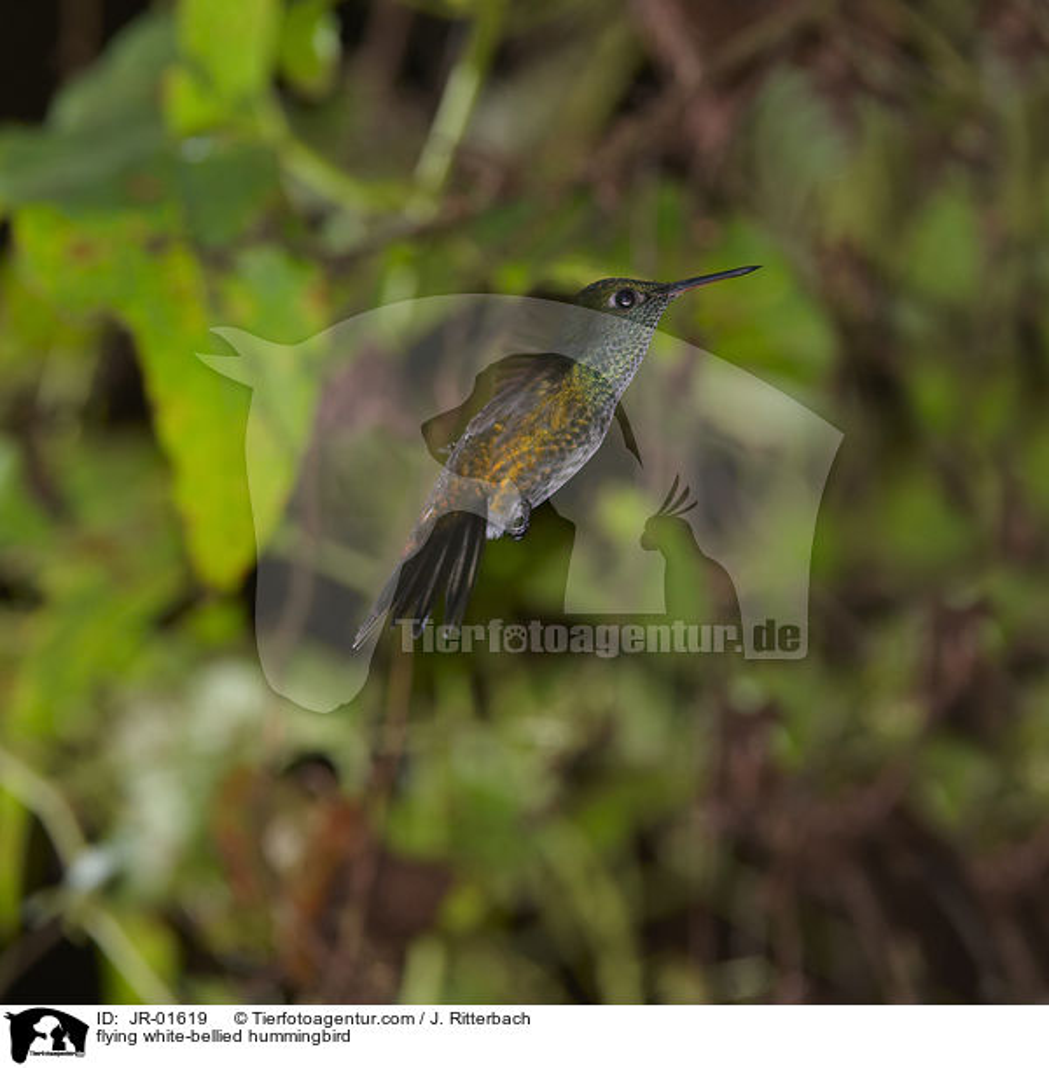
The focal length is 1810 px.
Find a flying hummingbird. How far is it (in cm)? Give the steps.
Location: (525, 444)
Opposite edges: (357, 647), (752, 266)
Size in pixels = sqrt((752 - 357)^2 + (647 - 266)^2) = 549 px
Real size: about 9.2 cm
Depth = focal length * real size / size in pixels = 1810 * 9.2 / 549 = 30.3 cm
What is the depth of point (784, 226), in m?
0.427
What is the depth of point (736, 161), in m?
0.424
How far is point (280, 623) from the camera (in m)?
0.418
